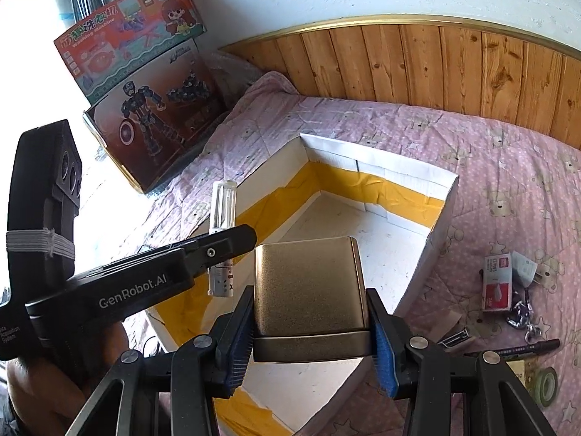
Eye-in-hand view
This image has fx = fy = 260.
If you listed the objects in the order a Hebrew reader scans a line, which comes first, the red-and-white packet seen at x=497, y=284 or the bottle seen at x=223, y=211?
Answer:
the red-and-white packet
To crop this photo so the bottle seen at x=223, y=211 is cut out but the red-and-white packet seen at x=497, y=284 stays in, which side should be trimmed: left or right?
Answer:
left
